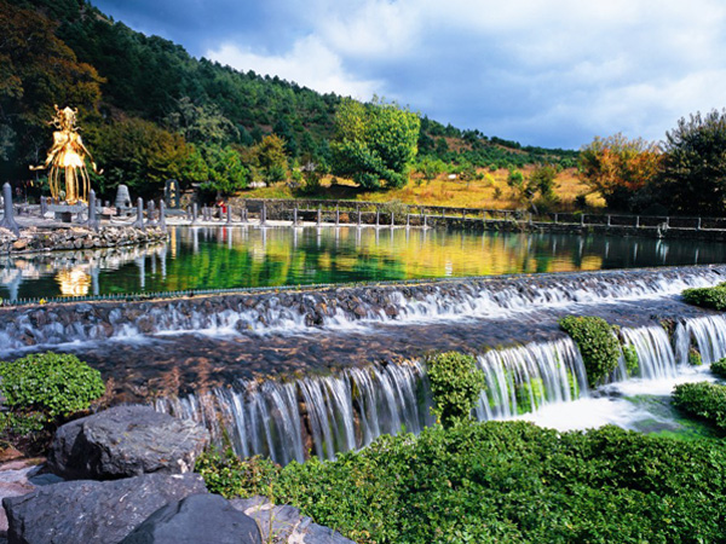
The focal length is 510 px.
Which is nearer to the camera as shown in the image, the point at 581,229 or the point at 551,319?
the point at 551,319

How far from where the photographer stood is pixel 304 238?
29.9 meters

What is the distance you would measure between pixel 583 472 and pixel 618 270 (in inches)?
613

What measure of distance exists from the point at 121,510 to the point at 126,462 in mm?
839

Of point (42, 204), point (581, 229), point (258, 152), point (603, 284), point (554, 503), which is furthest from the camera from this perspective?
point (258, 152)

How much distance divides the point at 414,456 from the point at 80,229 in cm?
2063

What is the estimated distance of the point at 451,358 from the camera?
8.70m

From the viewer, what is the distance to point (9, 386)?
601 centimetres

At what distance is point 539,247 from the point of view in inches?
1176

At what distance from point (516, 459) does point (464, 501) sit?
120cm

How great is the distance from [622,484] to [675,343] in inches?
340

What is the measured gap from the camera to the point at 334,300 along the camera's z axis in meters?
12.0

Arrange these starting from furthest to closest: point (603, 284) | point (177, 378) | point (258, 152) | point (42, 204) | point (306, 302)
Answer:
point (258, 152) > point (42, 204) > point (603, 284) > point (306, 302) > point (177, 378)

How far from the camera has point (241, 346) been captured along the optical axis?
9438 millimetres

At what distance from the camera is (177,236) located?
95.3 ft

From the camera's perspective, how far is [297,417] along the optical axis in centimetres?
729

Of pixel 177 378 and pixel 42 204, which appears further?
pixel 42 204

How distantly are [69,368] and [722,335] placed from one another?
48.4 ft

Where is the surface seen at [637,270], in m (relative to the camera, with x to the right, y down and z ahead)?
(9.93, -0.07, 18.38)

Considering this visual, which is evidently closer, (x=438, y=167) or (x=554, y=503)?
(x=554, y=503)

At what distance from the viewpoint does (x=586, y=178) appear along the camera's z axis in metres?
49.2

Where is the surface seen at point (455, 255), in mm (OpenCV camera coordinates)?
(4275, -754, 23422)

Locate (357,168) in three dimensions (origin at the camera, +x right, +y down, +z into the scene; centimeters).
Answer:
(-64, -1219, 5975)
